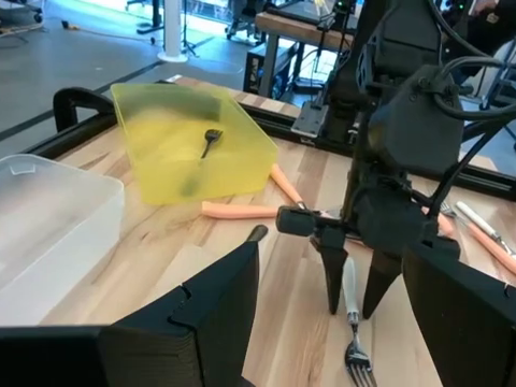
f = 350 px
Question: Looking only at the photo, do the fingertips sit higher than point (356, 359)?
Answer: yes

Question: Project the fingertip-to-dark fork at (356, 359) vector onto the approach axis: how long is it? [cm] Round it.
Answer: 15

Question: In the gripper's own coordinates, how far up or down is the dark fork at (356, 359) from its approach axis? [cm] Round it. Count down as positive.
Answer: 19

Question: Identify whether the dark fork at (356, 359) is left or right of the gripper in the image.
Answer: right

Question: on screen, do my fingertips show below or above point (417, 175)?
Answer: below

